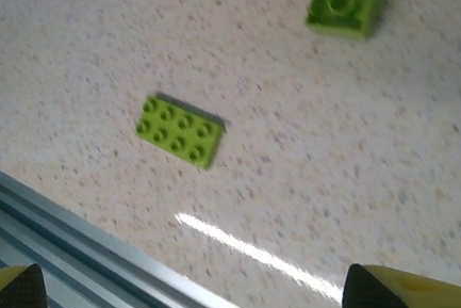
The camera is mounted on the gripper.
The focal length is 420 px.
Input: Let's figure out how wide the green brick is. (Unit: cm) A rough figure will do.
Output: 3cm.
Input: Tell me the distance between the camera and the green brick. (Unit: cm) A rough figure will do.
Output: 28cm.
